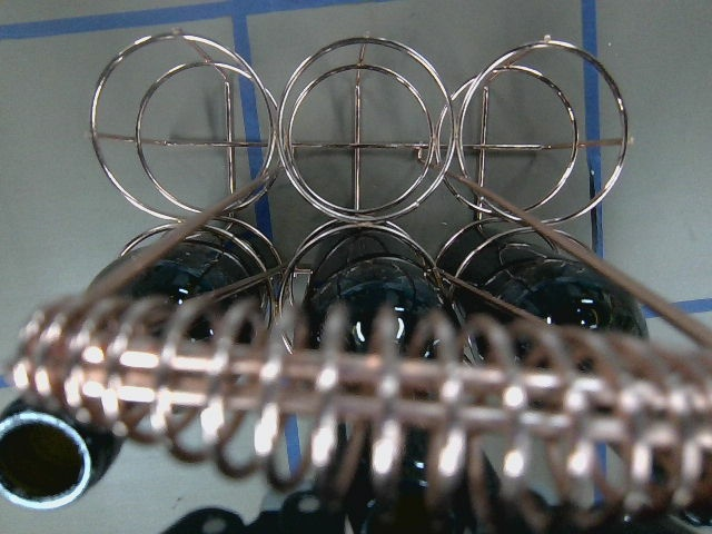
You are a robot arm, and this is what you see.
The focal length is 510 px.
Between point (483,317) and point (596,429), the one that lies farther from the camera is point (483,317).
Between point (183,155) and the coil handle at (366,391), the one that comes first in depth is the coil handle at (366,391).
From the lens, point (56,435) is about 142 millimeters away.
